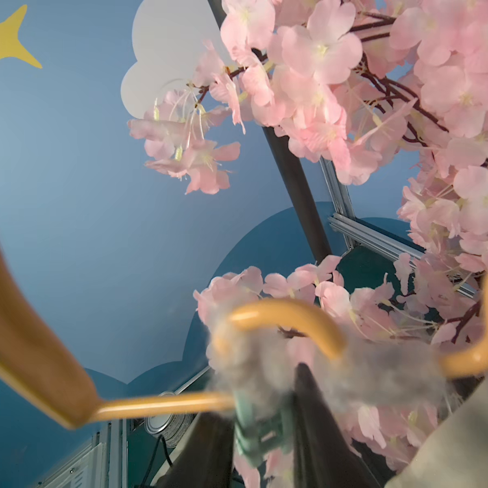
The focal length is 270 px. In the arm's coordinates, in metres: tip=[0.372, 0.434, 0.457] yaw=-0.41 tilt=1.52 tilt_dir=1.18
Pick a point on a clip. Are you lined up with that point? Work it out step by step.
Clip: at (258, 431)
Where the gripper would land if lowered straight down: (260, 385)
Offset right in the picture ≈ 0.003 m
Offset up in the picture ≈ -0.019 m
Picture right, in the arm's axes = (cos(yaw), sin(yaw)) = (cos(-0.41), sin(-0.41)) = (0.917, -0.399)
Picture up, in the arm's axes = (-sin(yaw), cos(yaw)) = (0.399, 0.917)
Move = offset right × picture right + offset up × picture up = 0.003 × (0.917, -0.399) + (-0.019) × (0.399, 0.917) = (-0.005, -0.019) m
Target = tip + move = (0.372, 0.434) + (-0.005, -0.019) = (0.367, 0.415) m
Length of the move = √((-0.005)² + (-0.019)²) = 0.01965 m
Lined up (within 0.02 m)? 0.01965 < 0.02, so yes
